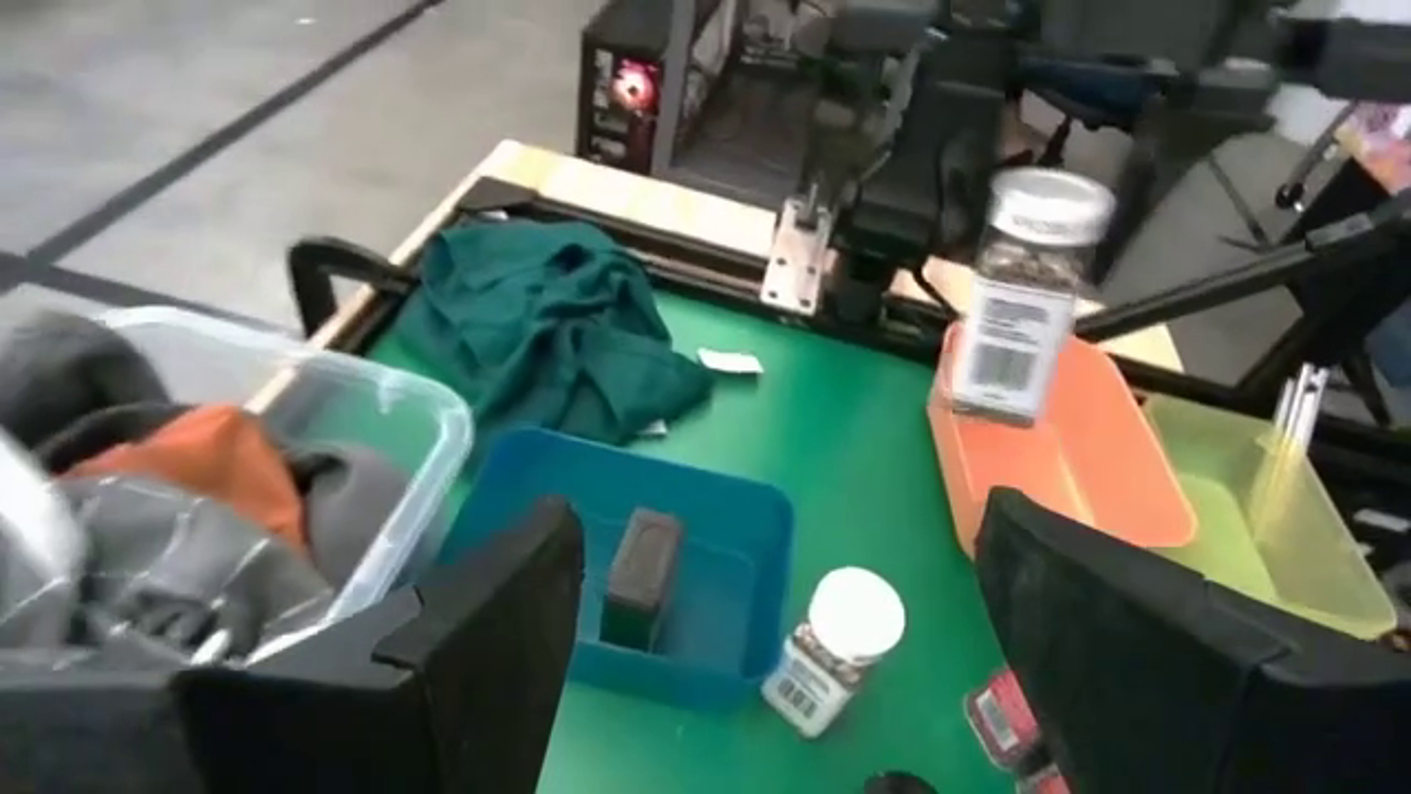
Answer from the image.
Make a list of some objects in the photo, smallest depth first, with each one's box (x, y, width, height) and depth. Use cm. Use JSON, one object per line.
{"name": "gray cloth", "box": [62, 476, 273, 179], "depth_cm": 25.8}
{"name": "orange cloth", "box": [64, 406, 242, 145], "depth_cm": 29.8}
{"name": "clear plastic container", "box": [97, 307, 375, 317], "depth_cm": 34.1}
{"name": "blue plastic bin", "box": [441, 428, 353, 282], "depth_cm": 43.7}
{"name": "green cloth", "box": [395, 221, 317, 222], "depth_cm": 54.3}
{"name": "clear plastic container", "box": [1144, 395, 252, 245], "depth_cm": 55.1}
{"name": "orange plastic bin", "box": [928, 324, 267, 234], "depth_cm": 56.6}
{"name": "white paper scrap", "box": [697, 348, 66, 27], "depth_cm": 59.5}

